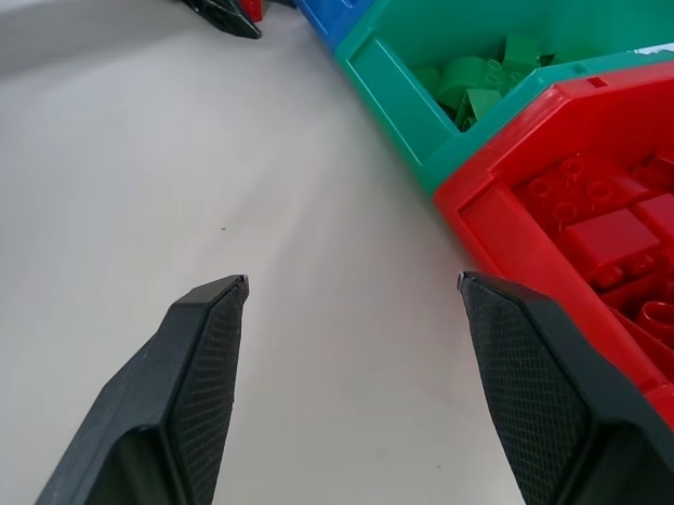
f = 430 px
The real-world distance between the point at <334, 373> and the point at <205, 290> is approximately 100 mm.
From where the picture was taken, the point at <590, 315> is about 146 mm away.
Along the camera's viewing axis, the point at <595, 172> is 184 mm out.
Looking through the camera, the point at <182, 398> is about 61 mm away.
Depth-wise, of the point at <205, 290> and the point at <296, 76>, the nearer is the point at <205, 290>.
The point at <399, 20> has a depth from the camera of 236 mm.
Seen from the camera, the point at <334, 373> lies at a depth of 173 mm.
